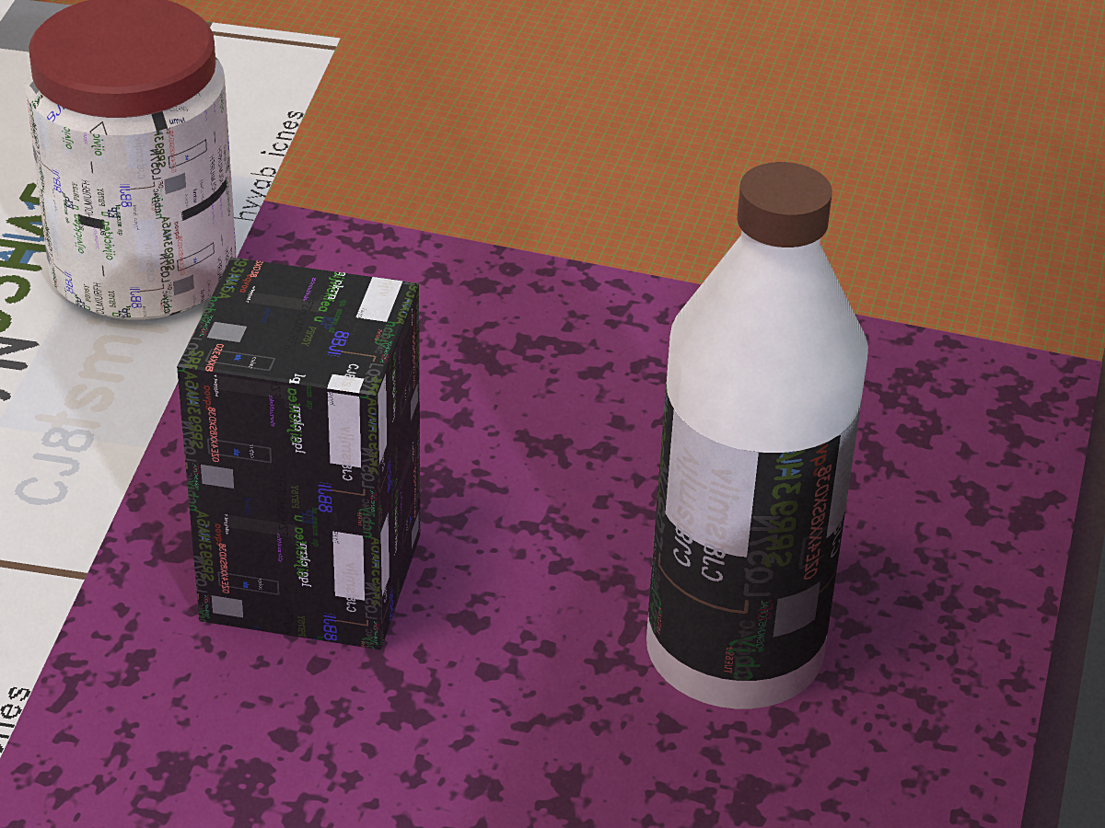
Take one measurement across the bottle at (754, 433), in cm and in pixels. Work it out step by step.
Physical size ≈ 6.6 cm
Endpoints: (663, 421), (854, 448)
Apparent size = √((854 - 663)² + (448 - 421)²) = 193 px
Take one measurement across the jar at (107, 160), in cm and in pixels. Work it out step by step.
Physical size ≈ 8.1 cm
Endpoints: (35, 165), (229, 152)
Apparent size = √((229 - 35)² + (165 - 152)²) = 194 px
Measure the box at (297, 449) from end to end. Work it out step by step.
Physical size ≈ 14.1 cm
Endpoints: (297, 266), (299, 636)
Apparent size = √((299 - 297)² + (636 - 266)²) = 370 px
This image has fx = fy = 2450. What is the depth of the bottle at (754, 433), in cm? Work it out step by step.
Distance = focal length × physical size / apparent size = 2450 × 6.6 / 193 = 83.8 cm
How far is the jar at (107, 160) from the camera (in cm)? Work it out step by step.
Distance = focal length × physical size / apparent size = 2450 × 8.1 / 194 = 102.3 cm
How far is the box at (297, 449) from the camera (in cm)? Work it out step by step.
Distance = focal length × physical size / apparent size = 2450 × 14.1 / 370 = 93.4 cm
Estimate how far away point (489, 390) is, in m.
1.043
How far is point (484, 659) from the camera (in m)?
0.922
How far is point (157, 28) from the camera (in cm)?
103.0
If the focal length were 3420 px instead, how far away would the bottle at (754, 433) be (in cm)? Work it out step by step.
Distance = focal length × physical size / apparent size = 3420 × 6.6 / 193 = 117.0 cm
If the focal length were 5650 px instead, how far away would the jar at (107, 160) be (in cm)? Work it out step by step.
Distance = focal length × physical size / apparent size = 5650 × 8.1 / 194 = 235.9 cm
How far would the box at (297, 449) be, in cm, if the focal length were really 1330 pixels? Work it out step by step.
Distance = focal length × physical size / apparent size = 1330 × 14.1 / 370 = 50.7 cm
